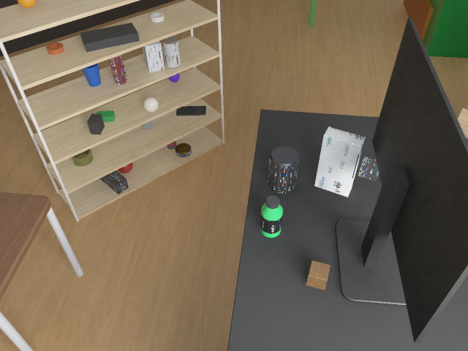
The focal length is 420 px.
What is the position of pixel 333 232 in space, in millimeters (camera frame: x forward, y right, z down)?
(1026, 241, 138)

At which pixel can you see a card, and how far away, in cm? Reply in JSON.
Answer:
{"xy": [368, 169], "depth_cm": 117.7}

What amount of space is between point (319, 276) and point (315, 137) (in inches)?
20.06

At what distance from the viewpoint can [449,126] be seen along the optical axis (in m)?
0.602

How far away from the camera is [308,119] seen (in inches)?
52.76

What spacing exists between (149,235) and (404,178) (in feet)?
4.444

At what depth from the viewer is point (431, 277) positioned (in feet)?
2.081

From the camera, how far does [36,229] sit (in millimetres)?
1365

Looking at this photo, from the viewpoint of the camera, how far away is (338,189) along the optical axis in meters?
1.102

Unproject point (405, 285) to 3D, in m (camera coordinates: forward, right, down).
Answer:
(0.743, 0.303, 0.194)

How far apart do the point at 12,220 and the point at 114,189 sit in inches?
27.60

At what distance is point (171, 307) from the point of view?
65.01 inches

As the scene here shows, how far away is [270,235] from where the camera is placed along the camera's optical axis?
39.74 inches

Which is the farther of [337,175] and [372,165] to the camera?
[372,165]

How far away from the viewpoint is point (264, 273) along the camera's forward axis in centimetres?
94.7

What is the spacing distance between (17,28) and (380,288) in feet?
4.387

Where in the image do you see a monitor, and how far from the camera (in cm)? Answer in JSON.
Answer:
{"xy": [412, 199], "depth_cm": 73.6}

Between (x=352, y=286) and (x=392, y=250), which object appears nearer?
(x=352, y=286)

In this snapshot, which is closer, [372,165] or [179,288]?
[372,165]
